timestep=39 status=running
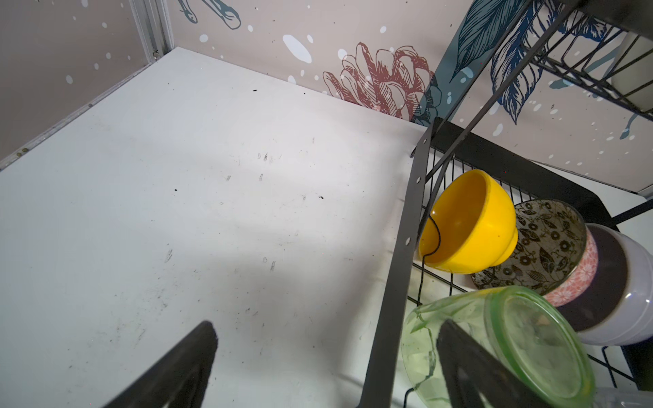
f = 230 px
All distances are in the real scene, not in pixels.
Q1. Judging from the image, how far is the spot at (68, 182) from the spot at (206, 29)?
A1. 0.364 meters

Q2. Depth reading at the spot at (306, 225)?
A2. 0.279 meters

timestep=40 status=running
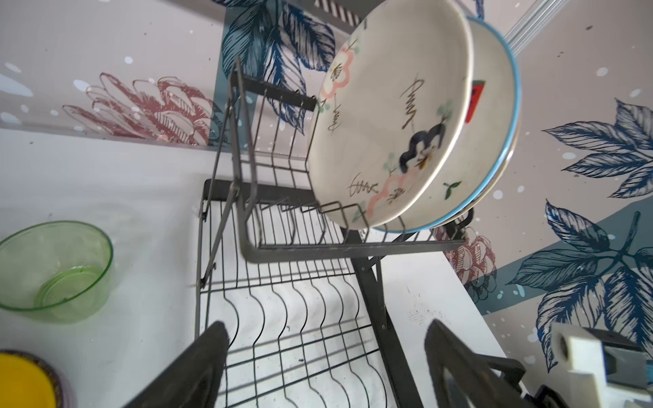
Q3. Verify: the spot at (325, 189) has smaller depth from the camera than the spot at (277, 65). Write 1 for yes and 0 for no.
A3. 1

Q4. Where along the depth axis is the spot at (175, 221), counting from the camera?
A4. 0.375 meters

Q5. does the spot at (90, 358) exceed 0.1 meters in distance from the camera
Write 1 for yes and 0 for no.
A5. 1

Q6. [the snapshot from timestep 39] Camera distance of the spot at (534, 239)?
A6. 0.242 meters

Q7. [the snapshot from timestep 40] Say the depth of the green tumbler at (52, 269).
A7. 0.264 meters

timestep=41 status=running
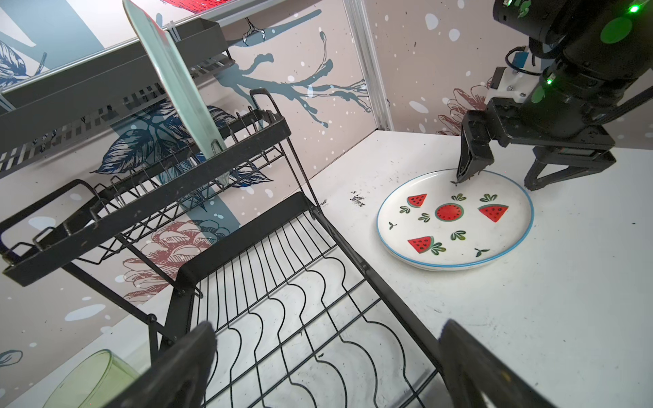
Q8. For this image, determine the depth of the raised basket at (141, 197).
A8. 0.204 meters

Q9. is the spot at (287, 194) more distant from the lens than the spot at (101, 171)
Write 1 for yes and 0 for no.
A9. 1

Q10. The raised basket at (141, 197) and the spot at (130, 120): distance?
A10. 0.405 meters

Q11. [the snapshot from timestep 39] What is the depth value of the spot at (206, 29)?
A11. 0.449 meters

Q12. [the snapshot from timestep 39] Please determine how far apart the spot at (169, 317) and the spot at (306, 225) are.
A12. 0.152 meters

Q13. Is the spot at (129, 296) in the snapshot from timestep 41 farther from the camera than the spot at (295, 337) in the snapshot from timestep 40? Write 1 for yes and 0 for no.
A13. 1

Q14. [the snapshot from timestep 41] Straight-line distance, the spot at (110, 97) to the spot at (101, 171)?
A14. 0.223 meters

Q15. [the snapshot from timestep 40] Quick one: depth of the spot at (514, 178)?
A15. 0.590 meters

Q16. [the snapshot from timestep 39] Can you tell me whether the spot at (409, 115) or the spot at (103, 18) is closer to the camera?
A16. The spot at (103, 18)

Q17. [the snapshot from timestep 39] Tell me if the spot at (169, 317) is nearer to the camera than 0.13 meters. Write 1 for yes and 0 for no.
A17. 0

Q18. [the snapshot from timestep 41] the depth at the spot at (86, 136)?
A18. 0.347 meters

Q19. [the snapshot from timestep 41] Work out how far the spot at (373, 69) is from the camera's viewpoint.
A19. 0.715 meters

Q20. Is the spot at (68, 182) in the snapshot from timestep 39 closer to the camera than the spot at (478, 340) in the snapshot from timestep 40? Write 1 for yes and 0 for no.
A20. 1

